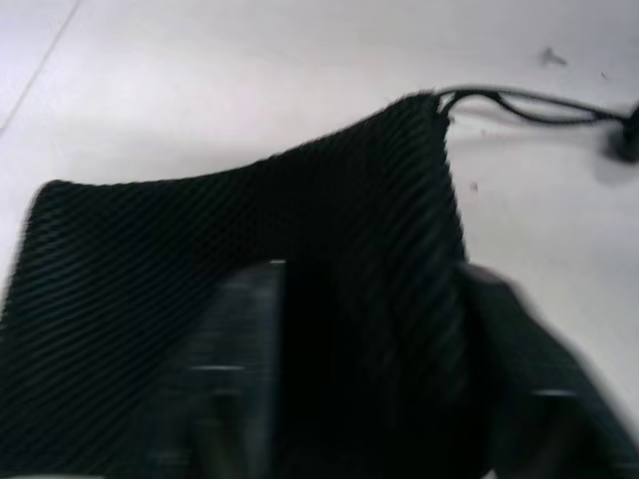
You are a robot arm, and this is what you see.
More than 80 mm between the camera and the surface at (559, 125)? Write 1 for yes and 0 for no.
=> 1
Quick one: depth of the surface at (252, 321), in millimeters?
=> 67 mm
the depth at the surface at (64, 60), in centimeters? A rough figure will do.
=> 19 cm
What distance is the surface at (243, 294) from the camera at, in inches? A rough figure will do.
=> 3 in
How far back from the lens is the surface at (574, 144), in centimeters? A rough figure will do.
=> 12 cm
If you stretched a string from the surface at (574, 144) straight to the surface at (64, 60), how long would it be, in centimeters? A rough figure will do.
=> 22 cm
